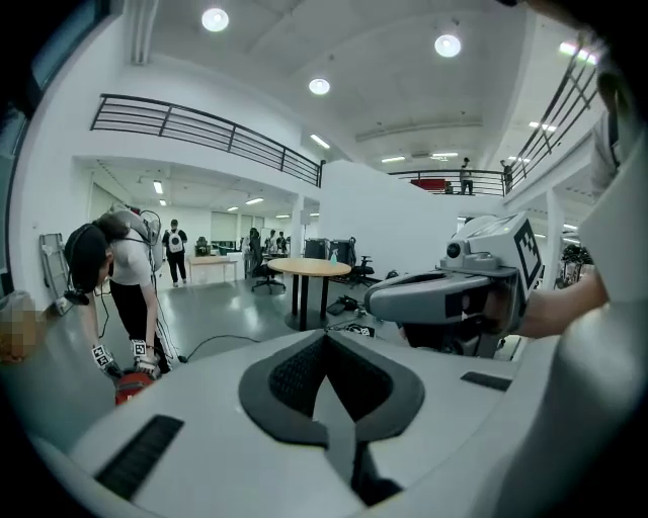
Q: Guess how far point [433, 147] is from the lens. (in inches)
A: It's about 231.5 inches away.
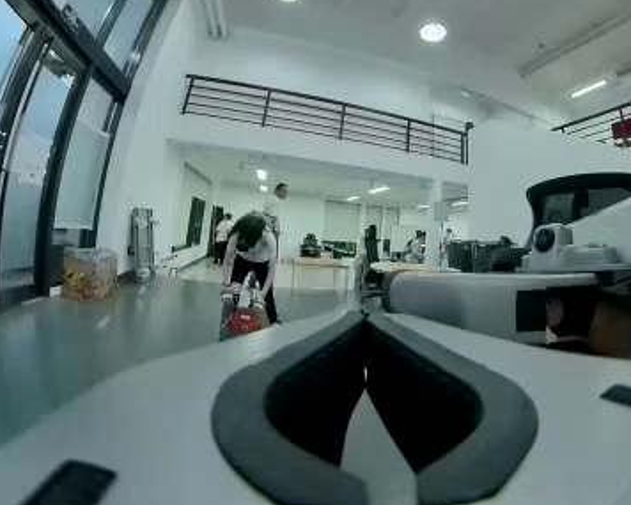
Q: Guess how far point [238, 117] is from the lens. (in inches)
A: It's about 206.9 inches away.
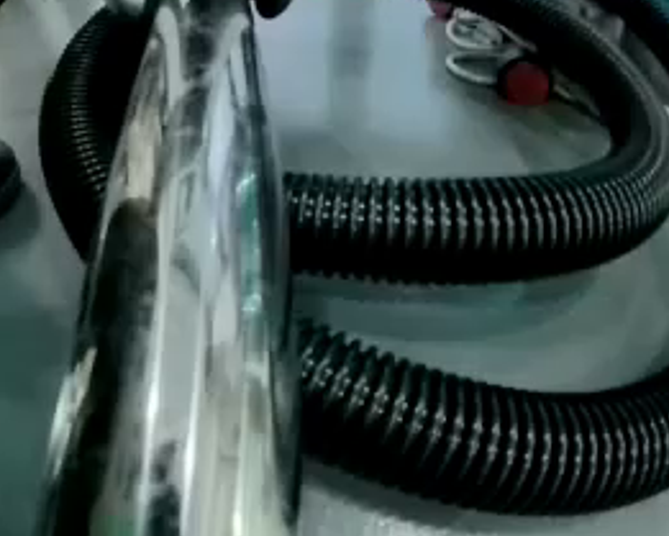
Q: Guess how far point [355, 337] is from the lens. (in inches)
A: It's about 7.8 inches away.
